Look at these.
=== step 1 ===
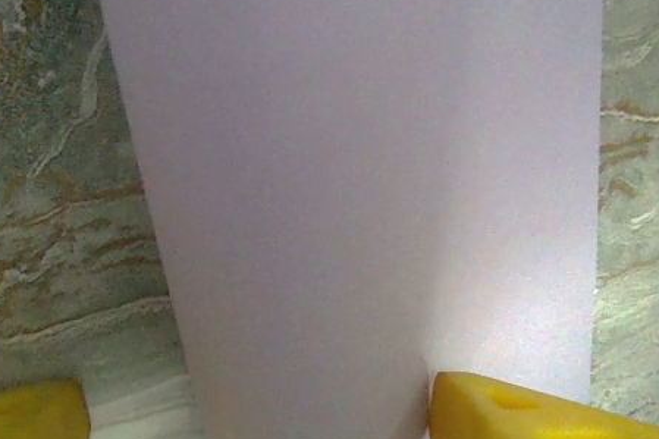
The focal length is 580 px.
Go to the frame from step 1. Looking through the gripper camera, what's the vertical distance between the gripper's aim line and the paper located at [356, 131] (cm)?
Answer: up by 4 cm
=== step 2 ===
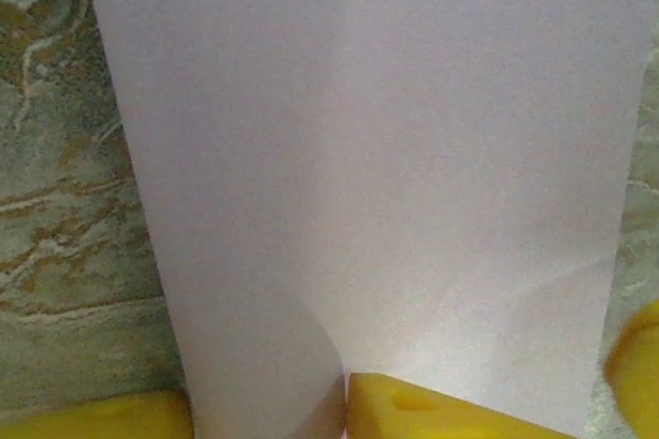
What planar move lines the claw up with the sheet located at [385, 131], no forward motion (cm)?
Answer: right by 2 cm; up by 4 cm
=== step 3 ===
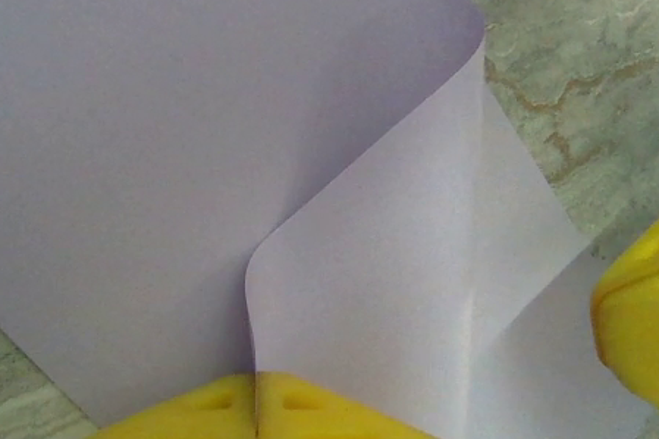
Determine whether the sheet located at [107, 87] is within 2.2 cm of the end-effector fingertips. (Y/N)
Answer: N
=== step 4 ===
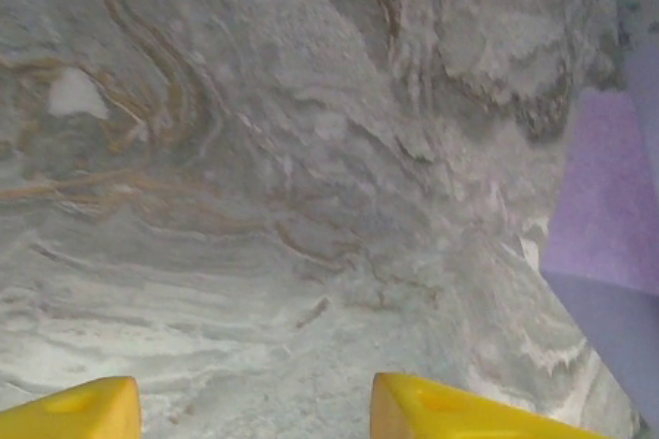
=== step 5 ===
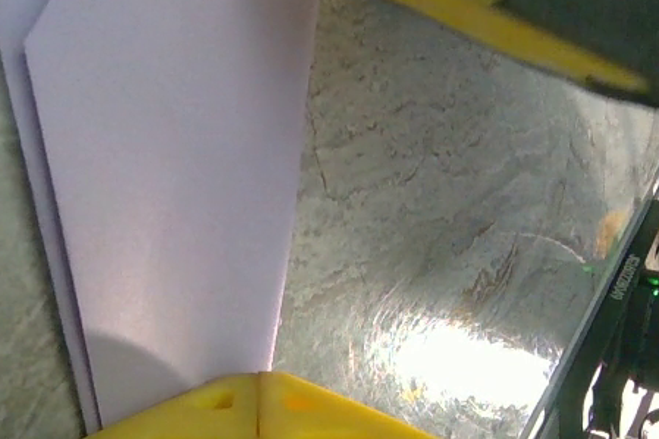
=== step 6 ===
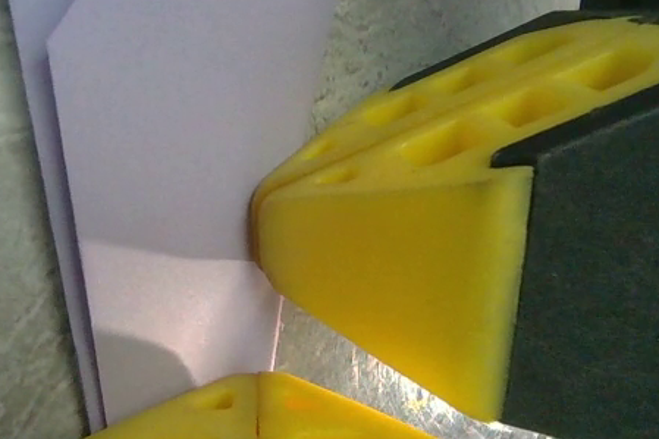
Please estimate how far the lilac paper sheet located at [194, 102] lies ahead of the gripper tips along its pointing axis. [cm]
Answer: 1 cm
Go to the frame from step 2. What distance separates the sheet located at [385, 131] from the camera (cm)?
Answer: 9 cm
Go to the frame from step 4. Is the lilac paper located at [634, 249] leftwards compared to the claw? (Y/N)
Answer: N
